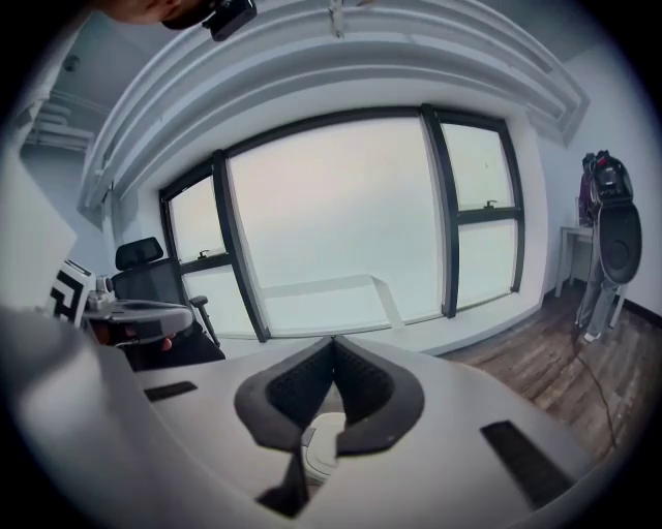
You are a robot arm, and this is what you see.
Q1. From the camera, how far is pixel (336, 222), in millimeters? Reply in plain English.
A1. Pixel (336, 222) is at a depth of 1114 mm.

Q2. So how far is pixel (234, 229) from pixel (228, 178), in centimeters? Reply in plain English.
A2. The direct distance between pixel (234, 229) and pixel (228, 178) works out to 43.8 cm.

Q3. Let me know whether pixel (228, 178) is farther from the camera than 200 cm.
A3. No

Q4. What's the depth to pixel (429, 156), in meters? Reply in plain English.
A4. Seen from the camera, pixel (429, 156) lies at a depth of 0.959 m.

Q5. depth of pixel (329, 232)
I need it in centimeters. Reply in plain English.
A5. From the lens, pixel (329, 232) is about 113.3 cm away.

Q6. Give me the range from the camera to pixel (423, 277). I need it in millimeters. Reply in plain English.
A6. From the viewpoint of this photo, pixel (423, 277) is 1167 mm away.

